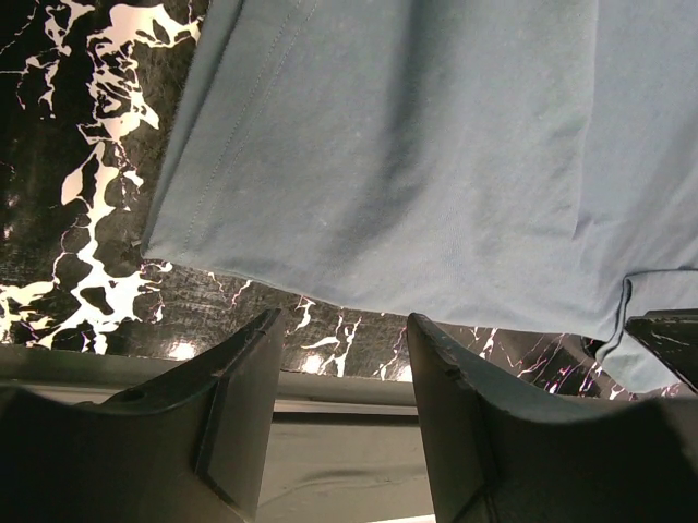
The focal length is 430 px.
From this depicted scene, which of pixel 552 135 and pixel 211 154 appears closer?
pixel 211 154

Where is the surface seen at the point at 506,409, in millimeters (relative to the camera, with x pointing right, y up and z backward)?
(24, -22, -66)

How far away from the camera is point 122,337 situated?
208 millimetres

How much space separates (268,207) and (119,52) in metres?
0.08

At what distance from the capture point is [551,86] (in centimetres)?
21.8

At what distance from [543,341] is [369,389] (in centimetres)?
15.2

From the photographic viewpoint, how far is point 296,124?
185 mm

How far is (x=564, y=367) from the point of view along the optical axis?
0.38m

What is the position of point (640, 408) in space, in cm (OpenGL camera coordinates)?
(2.5, -1.2, -3.7)

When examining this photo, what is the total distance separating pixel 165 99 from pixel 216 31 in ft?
0.11

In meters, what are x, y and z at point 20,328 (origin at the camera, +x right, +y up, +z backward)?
(-0.148, -0.028, -0.188)

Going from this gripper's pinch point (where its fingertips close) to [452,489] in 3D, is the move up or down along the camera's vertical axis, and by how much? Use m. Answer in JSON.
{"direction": "down", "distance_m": 0.027}

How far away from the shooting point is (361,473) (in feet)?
1.12

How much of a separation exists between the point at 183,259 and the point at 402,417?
0.21 m

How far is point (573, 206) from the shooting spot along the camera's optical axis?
0.27 metres

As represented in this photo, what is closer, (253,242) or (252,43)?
(252,43)

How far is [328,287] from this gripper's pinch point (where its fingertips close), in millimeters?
88

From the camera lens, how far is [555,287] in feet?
1.01

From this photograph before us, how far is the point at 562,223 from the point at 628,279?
0.11 meters

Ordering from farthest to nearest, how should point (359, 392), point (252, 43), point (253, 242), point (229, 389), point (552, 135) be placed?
1. point (359, 392)
2. point (552, 135)
3. point (253, 242)
4. point (252, 43)
5. point (229, 389)

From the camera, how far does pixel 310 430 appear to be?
29.4 cm

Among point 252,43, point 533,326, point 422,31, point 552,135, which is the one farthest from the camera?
point 533,326

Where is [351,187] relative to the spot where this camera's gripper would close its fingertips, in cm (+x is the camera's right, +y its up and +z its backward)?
(0.2, 5.8, -6.1)

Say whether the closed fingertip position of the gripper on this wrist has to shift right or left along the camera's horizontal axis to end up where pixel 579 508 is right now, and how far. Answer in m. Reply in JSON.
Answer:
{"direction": "right", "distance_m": 0.027}

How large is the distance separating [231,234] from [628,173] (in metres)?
0.25

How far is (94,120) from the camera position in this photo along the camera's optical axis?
0.16 m
